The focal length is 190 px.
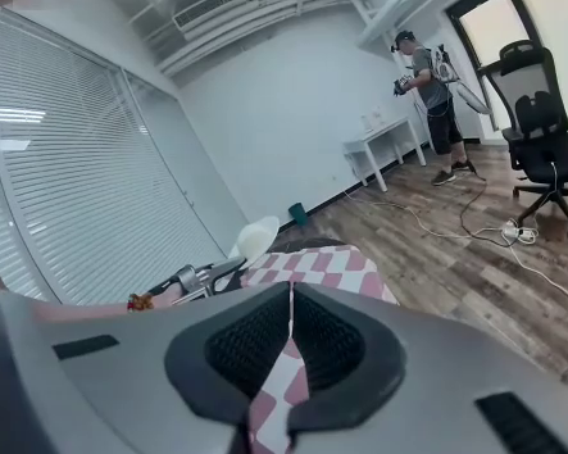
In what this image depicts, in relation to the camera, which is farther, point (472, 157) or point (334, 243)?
point (472, 157)

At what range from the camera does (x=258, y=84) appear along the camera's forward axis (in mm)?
2176

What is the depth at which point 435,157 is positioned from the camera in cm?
217.7

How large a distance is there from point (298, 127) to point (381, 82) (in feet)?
5.079

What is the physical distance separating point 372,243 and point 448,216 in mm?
691

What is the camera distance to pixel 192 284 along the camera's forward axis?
307 mm

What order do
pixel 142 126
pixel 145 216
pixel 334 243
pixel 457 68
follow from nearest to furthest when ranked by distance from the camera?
pixel 334 243 < pixel 145 216 < pixel 142 126 < pixel 457 68

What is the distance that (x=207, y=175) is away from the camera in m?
2.039

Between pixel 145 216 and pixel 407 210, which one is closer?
pixel 145 216

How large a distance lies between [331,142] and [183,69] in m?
2.414

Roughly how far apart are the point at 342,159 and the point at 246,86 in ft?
5.654

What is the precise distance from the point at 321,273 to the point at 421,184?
205.0 cm

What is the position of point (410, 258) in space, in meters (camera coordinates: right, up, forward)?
(0.907, -0.258, 1.261)

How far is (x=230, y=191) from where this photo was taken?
2.579m

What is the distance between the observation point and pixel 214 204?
188.0 centimetres

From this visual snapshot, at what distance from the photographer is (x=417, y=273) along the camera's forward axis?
1132 millimetres

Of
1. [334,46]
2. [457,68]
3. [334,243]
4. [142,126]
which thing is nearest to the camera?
[334,243]

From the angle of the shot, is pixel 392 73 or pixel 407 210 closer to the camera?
pixel 407 210

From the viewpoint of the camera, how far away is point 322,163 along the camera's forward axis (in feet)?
8.546

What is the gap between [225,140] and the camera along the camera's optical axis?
7.852 feet

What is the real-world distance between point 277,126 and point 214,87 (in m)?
1.052

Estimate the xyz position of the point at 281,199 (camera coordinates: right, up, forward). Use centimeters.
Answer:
(-3.9, 38.8, 273.0)

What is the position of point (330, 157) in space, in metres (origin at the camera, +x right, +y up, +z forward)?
(0.659, 0.985, 2.581)
